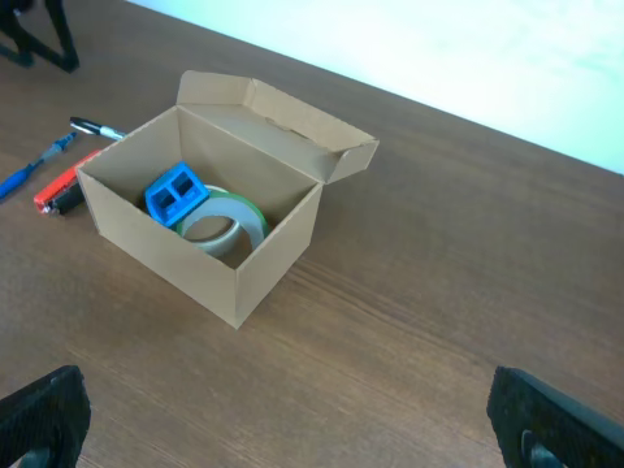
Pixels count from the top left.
Compared with the fingertips, the blue block sits off to the side by 11 centimeters to the left.
Along the gripper's pointing direction, the blue block lies ahead of the fingertips by 31 centimeters.
